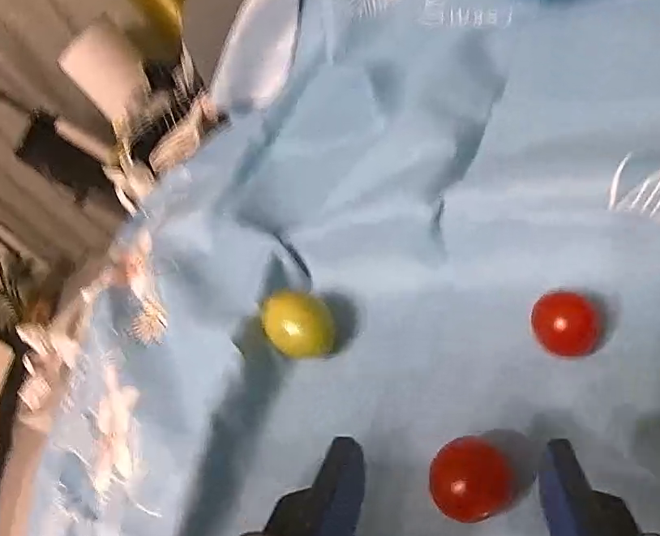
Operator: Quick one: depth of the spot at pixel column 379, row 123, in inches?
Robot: 14.0
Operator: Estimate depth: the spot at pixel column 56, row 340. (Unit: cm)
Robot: 71.3
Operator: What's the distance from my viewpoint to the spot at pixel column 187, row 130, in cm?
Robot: 66.8
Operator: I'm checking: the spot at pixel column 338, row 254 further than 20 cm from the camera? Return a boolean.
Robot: True
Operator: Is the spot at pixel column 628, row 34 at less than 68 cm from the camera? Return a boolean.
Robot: True
